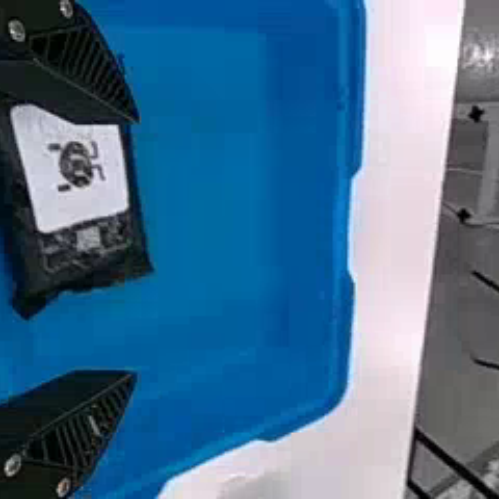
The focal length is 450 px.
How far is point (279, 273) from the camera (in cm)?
38.7
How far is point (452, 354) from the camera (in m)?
2.08
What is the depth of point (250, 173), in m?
0.35
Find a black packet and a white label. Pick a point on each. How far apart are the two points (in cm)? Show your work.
Black packet: pixel (84, 254), depth ≈ 25.8 cm
White label: pixel (71, 152), depth ≈ 23.9 cm
Gap in the image plane ≈ 5.5 cm
Depth gap = 25.8 - 23.9 = 1.9 cm
Straight-line distance = sqrt(gap in the image plane^2 + depth gap^2) = sqrt(5.5^2 + 1.9^2) = 5.8 cm
